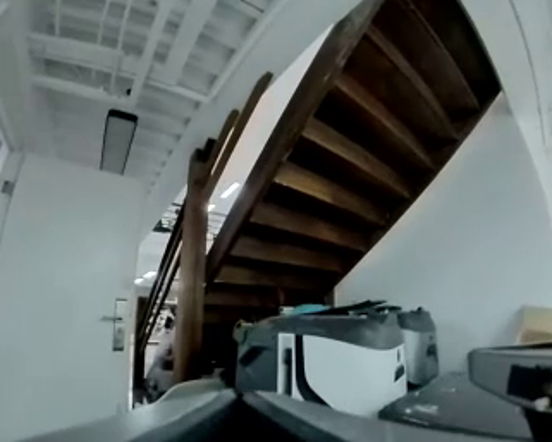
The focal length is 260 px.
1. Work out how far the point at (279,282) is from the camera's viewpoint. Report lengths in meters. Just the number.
2.058
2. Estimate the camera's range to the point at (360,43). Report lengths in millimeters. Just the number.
1102
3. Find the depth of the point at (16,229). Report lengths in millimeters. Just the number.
1076
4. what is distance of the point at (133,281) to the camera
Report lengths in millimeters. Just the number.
1479
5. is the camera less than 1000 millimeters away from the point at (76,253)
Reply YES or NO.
NO.
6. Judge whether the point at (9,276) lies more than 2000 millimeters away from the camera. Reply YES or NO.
NO.
